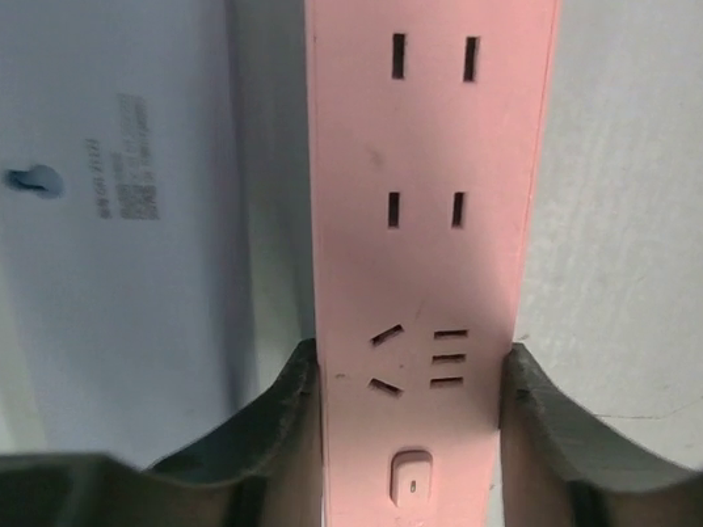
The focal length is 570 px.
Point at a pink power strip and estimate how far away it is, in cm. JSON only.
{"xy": [428, 168], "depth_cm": 10.4}
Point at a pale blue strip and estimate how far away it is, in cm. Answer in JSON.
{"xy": [80, 194], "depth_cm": 9.7}
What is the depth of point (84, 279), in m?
0.10
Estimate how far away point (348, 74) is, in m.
0.10
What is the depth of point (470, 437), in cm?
13.5
